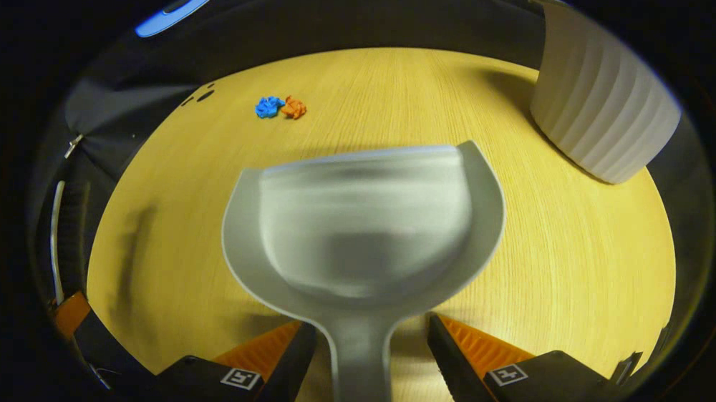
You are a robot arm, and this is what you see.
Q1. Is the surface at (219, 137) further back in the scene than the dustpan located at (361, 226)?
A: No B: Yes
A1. B

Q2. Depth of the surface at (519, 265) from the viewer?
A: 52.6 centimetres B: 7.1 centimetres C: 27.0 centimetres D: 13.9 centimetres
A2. D

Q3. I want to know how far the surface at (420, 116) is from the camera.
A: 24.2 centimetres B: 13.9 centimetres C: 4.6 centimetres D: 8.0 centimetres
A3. A

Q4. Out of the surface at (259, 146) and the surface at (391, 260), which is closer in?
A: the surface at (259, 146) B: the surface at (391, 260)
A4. B

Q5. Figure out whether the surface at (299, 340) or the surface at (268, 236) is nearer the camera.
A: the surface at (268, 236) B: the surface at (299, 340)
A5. B

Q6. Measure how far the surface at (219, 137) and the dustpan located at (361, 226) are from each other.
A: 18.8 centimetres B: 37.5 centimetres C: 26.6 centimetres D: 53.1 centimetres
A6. C

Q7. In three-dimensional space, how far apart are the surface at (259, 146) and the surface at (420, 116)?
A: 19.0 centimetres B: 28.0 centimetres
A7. A

